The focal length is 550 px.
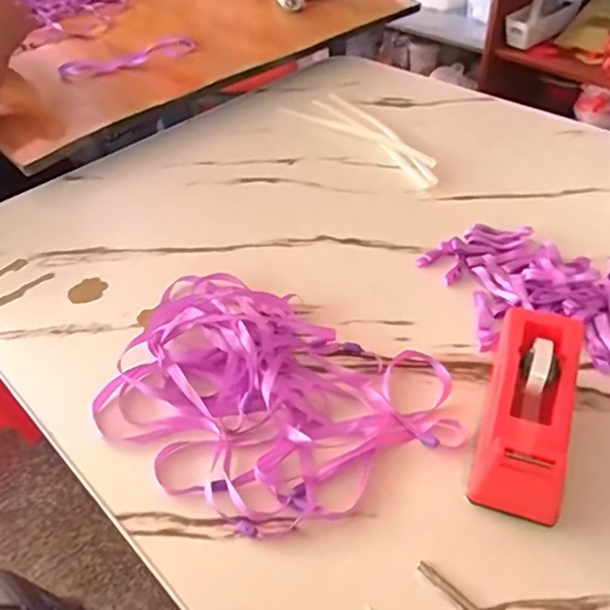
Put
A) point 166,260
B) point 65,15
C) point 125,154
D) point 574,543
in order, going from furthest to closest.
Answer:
point 65,15
point 125,154
point 166,260
point 574,543

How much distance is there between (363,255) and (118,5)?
0.97 meters

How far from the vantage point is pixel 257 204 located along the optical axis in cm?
75.5

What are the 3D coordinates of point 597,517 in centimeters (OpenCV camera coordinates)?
(20.9, 15.1, 39.5)

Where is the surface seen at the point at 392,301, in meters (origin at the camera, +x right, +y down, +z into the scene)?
(0.090, -0.004, 0.567)

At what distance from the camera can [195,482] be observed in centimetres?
42.6

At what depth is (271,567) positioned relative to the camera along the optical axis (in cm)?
38.6

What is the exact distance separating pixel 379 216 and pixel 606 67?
50.06 inches

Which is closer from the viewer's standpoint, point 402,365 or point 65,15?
point 402,365

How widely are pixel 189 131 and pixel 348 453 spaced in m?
0.61

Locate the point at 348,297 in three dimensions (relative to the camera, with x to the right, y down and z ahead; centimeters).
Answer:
(4.6, -0.8, 57.6)

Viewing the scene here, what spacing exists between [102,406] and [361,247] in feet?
1.06

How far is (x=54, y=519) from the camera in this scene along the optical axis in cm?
120.1

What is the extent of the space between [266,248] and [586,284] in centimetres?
33.5

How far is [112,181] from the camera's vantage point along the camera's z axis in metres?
0.81

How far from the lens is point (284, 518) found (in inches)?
15.67

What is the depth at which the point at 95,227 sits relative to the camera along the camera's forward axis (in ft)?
2.53

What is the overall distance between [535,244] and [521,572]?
0.34m

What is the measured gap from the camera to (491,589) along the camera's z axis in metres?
0.36

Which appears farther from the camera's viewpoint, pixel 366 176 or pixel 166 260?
pixel 366 176

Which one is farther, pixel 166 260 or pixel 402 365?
pixel 166 260

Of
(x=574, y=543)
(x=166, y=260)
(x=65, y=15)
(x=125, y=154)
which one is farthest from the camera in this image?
(x=65, y=15)

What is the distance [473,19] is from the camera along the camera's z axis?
80.49 inches
